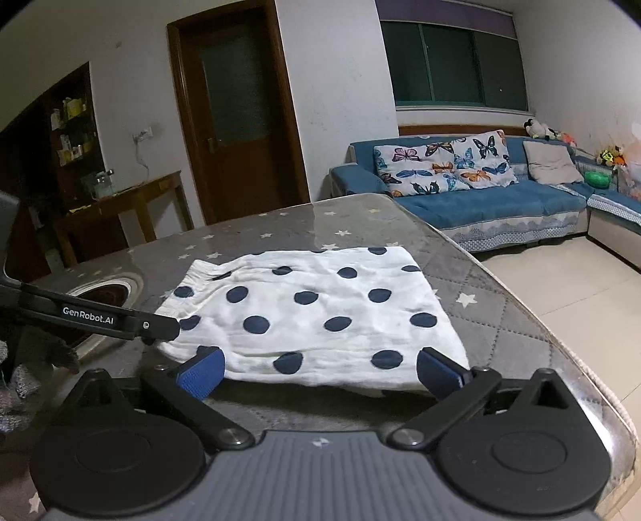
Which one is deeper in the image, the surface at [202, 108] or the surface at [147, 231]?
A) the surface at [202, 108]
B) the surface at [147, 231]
A)
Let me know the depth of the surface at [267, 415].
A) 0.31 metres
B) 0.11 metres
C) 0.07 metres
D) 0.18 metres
D)
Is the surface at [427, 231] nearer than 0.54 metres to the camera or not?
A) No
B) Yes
B)
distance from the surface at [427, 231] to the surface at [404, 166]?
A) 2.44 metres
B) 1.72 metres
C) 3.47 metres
B)
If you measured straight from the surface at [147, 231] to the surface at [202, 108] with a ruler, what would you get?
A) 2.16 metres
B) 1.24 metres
B)
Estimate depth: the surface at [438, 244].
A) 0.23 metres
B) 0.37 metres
B)
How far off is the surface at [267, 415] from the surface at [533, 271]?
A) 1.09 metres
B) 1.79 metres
B)
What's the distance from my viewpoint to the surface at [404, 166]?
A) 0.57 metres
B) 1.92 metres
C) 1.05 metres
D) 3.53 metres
B)
